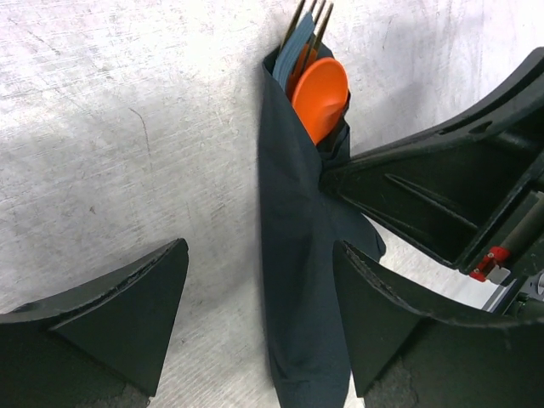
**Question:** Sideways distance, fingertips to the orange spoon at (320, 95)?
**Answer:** right: 3.0 centimeters

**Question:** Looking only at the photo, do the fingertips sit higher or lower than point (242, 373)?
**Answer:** higher

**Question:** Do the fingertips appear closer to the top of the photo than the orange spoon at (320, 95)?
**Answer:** no

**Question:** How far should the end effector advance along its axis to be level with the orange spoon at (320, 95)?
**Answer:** around 7.4 centimeters

